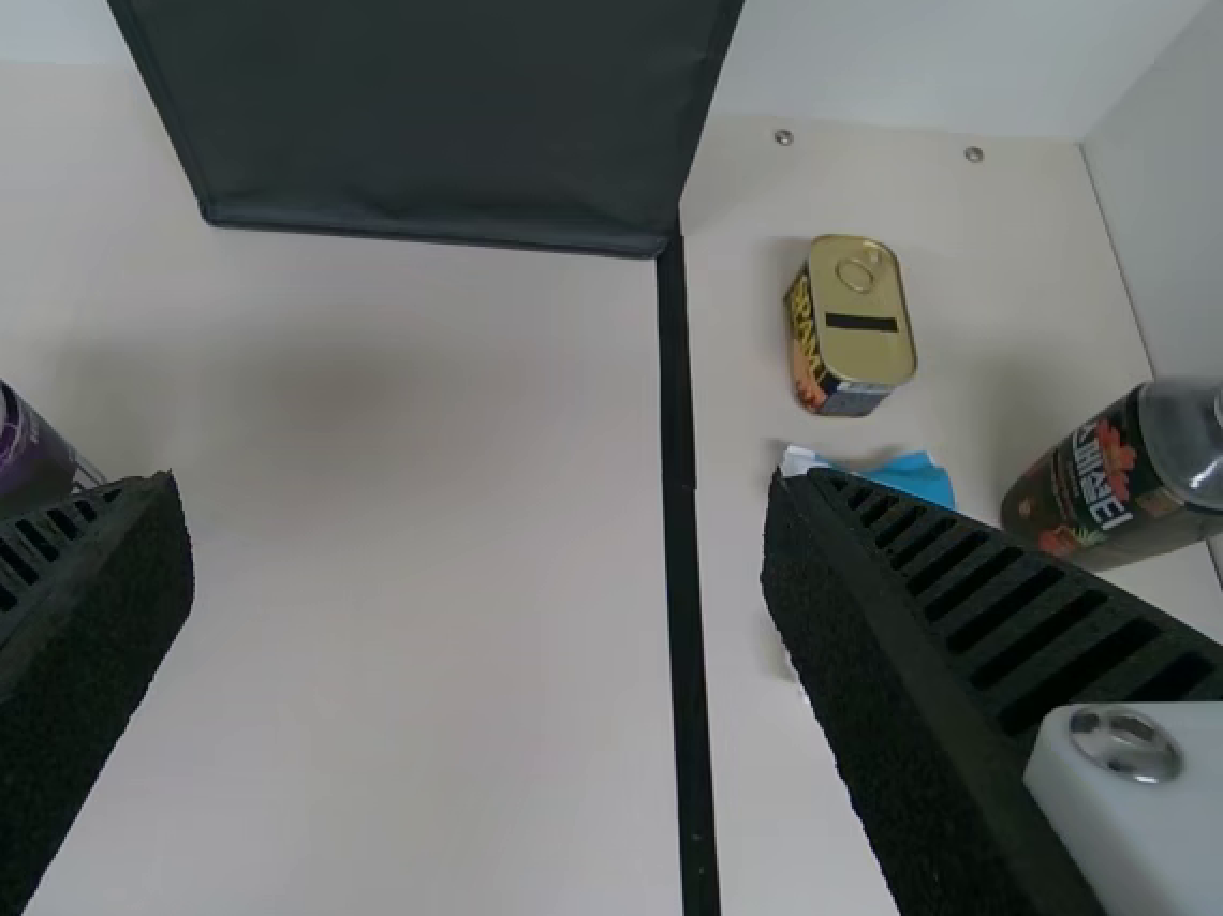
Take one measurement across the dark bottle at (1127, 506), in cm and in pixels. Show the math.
Real size ≈ 7.2 cm
Opposite edges: (1100, 415), (1143, 557)
Apparent size = √((1143 − 1100)² + (557 − 415)²) = 148 px
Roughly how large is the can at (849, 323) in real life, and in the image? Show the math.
Real size ≈ 10.5 cm
Opposite edges: (841, 237), (859, 414)
Apparent size = √((859 − 841)² + (414 − 237)²) = 178 px
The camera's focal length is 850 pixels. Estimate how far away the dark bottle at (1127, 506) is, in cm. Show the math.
Distance = focal length × real size / apparent size = 850 × 7.2 / 148 = 41.4 cm
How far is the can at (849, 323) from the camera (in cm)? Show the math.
Distance = focal length × real size / apparent size = 850 × 10.5 / 178 = 50.1 cm
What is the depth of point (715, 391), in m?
0.499
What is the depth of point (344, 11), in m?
0.390
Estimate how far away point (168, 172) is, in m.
0.537
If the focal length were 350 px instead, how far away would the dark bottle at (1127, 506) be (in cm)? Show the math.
Distance = focal length × real size / apparent size = 350 × 7.2 / 148 = 17.0 cm
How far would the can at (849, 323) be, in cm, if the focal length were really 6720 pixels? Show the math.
Distance = focal length × real size / apparent size = 6720 × 10.5 / 178 = 396.4 cm
